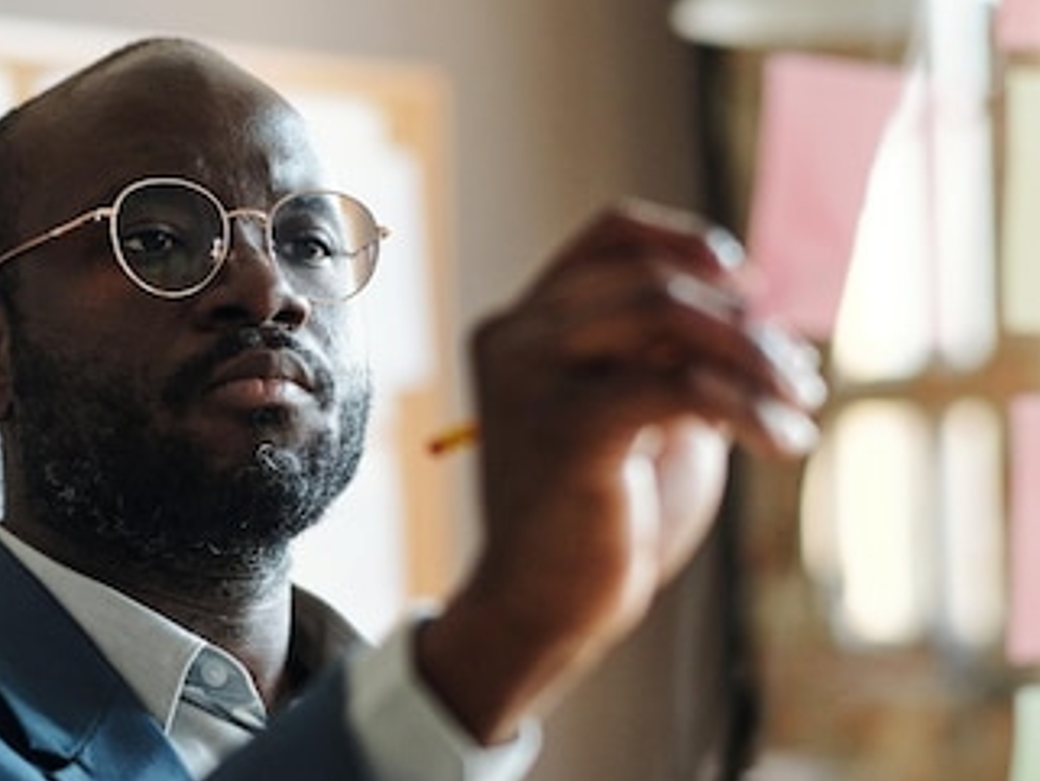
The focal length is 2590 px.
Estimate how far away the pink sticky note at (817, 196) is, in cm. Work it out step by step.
Endpoints: (859, 60), (781, 321)
Real size ≈ 14.3 cm
Apparent size = √((859 - 781)² + (321 - 60)²) = 272 px
Distance = focal length × real size / apparent size = 2590 × 14.3 / 272 = 136.2 cm
